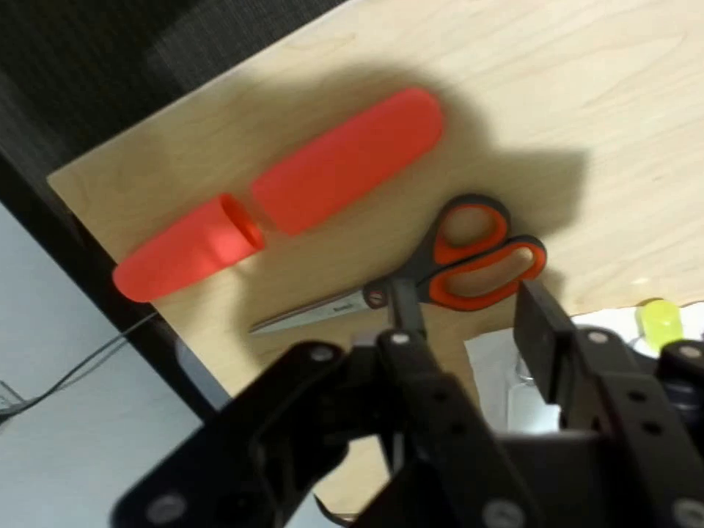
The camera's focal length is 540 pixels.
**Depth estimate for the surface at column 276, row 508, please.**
8.9 cm.

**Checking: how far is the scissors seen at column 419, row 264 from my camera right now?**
34.4 cm.

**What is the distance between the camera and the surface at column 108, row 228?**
36.9 cm.

